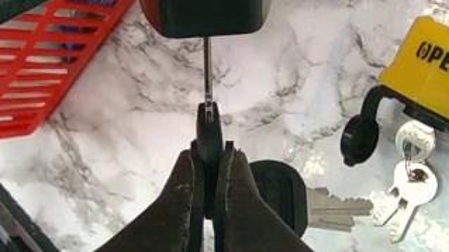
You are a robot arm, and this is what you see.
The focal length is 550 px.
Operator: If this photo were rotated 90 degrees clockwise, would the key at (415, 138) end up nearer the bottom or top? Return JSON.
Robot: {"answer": "bottom"}
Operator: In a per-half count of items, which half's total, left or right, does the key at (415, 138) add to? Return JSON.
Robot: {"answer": "right"}
